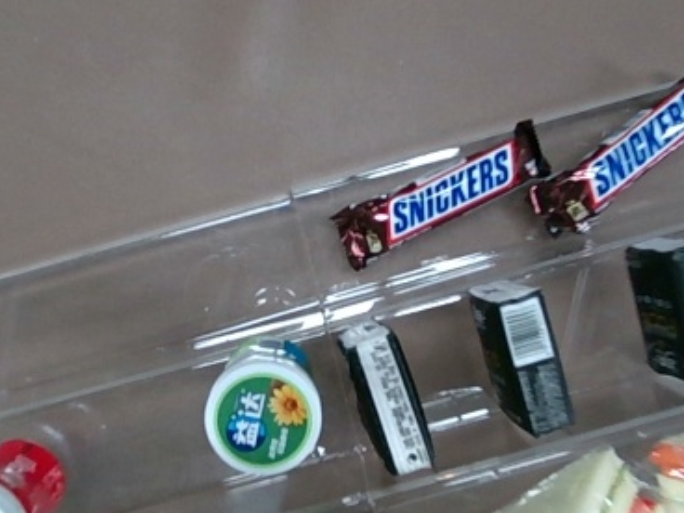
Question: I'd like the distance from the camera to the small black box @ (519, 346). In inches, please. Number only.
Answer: 14.1

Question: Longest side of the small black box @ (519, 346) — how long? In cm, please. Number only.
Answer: 7.9

